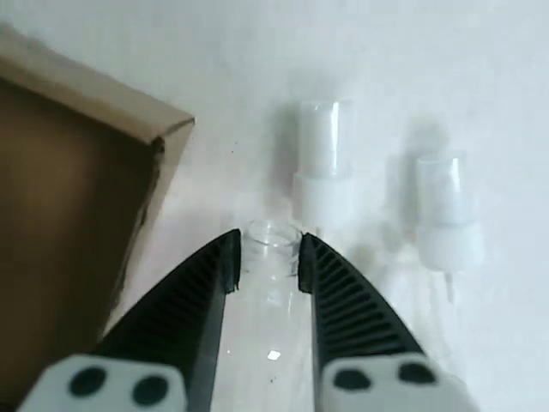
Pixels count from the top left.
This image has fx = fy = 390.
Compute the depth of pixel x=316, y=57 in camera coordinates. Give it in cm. 14.9cm, roughly.
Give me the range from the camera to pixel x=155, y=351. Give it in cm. Pixel x=155, y=351 sits about 8.5cm away.
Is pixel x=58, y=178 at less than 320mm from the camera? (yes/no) yes
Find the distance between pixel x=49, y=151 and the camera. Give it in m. 0.149m, roughly.
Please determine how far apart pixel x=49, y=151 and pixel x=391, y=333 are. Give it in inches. I get 5.3in.
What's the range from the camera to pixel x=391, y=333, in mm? 92mm or so.
